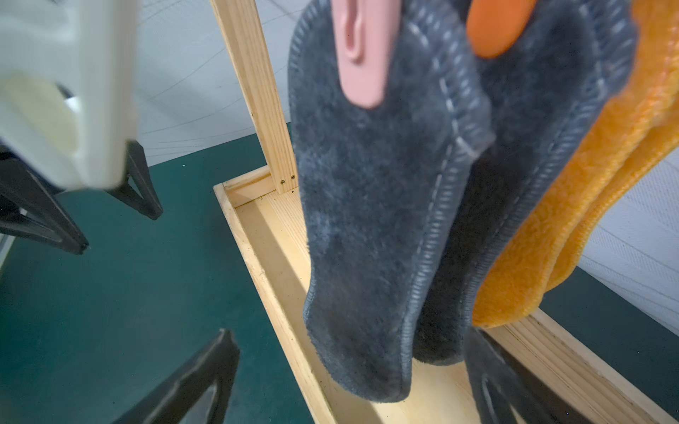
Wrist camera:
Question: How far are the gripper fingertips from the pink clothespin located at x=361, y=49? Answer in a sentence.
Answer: The gap from the gripper tips to the pink clothespin located at x=361, y=49 is around 9.4 cm.

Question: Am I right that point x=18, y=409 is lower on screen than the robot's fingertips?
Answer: Yes.

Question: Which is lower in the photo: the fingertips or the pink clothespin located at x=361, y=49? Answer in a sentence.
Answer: The fingertips are lower in the photo.

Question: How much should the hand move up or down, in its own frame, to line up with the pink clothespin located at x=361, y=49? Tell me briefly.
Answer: It's 9.4 cm up.

